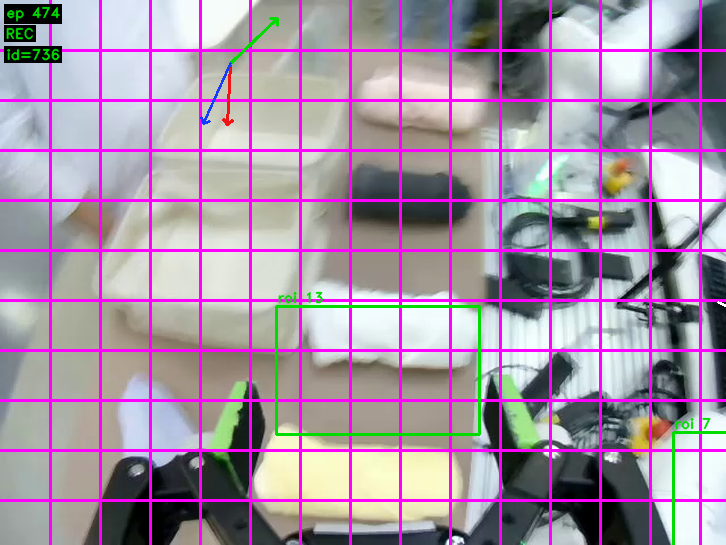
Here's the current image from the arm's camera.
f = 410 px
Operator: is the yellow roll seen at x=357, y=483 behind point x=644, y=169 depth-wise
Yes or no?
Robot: no
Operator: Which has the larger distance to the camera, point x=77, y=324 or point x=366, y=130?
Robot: point x=77, y=324
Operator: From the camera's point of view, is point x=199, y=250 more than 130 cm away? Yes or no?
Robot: no
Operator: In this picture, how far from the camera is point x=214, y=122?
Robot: approximately 74.5 cm
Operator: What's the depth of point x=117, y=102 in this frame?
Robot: approximately 59.3 cm
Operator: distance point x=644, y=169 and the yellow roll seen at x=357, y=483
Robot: approximately 111.6 cm
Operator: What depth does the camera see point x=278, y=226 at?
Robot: approximately 66.9 cm
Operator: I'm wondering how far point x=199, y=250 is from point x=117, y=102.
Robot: approximately 31.5 cm
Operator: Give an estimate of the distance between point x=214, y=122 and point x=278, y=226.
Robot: approximately 28.3 cm
